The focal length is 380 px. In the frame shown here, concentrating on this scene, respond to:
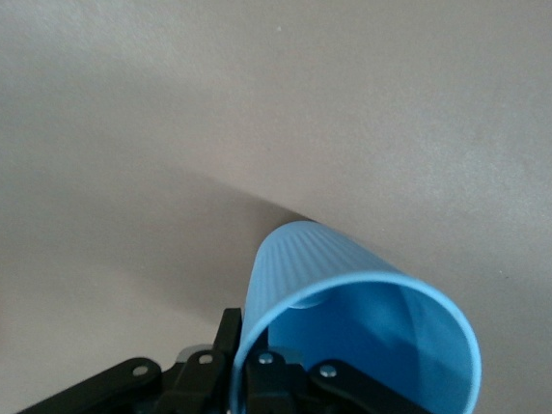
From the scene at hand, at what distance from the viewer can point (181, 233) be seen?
0.216 metres

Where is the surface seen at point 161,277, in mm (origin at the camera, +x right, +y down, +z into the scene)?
(-68, 42, 221)

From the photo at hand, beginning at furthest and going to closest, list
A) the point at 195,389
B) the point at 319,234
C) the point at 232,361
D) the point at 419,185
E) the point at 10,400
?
the point at 10,400
the point at 419,185
the point at 319,234
the point at 232,361
the point at 195,389

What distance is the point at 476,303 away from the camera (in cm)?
22.6

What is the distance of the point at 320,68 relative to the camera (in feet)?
0.650

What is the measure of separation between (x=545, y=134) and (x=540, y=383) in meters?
0.155

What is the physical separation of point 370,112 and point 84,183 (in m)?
0.165

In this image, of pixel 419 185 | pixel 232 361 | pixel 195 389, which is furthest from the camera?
pixel 419 185

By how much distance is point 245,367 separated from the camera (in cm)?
11.6

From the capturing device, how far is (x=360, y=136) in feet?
0.674

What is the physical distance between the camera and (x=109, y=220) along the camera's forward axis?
0.703 feet

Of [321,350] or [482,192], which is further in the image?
[482,192]

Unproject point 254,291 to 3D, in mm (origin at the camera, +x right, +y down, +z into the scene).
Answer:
(-9, 34, 148)

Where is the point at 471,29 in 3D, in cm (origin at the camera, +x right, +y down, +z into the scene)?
(10.2, -9.2, 19.5)

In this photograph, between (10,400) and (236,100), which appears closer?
(236,100)

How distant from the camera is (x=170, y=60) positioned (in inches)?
7.74

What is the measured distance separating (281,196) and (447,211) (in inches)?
3.74

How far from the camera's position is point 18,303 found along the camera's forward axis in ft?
0.737

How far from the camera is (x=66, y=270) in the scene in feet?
0.723

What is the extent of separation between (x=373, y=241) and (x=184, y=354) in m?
0.128

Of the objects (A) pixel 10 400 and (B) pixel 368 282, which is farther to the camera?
(A) pixel 10 400

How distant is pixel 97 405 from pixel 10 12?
20.4 centimetres

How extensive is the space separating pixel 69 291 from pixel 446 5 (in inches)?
10.47
